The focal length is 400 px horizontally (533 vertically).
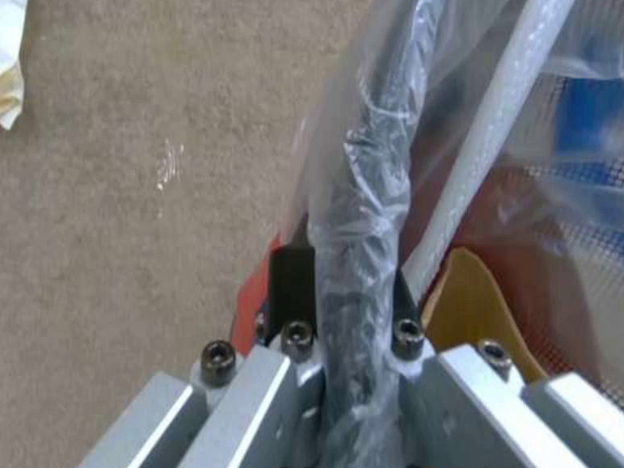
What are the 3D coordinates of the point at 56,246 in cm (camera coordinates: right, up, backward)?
(-26.5, -0.9, -39.7)

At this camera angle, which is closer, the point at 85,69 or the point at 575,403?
the point at 575,403

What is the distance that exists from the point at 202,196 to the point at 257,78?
0.175 m

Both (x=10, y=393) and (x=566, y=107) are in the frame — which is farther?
(x=10, y=393)

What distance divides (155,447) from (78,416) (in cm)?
35.2

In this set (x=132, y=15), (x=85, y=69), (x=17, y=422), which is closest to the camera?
(x=17, y=422)

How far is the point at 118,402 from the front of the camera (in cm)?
36.7

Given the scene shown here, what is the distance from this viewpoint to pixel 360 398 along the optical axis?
0.090m

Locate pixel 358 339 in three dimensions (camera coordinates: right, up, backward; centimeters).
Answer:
(1.1, -1.8, -9.1)

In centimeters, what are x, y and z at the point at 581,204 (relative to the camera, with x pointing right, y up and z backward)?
(13.4, 1.1, -20.4)

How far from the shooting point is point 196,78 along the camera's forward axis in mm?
536

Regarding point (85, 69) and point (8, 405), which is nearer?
point (8, 405)

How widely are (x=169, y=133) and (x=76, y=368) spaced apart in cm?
23.4

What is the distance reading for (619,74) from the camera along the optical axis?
172mm

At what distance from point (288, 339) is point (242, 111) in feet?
1.588

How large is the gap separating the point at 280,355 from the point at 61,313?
38.1cm

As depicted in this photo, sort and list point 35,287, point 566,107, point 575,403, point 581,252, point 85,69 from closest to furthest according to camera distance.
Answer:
1. point 575,403
2. point 566,107
3. point 581,252
4. point 35,287
5. point 85,69

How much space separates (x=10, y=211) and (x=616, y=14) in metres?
0.491

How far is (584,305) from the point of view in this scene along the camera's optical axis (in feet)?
0.689

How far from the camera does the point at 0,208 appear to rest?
0.390 metres

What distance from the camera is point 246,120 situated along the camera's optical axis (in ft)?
1.775

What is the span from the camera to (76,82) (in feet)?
1.546

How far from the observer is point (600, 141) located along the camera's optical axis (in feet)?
0.616
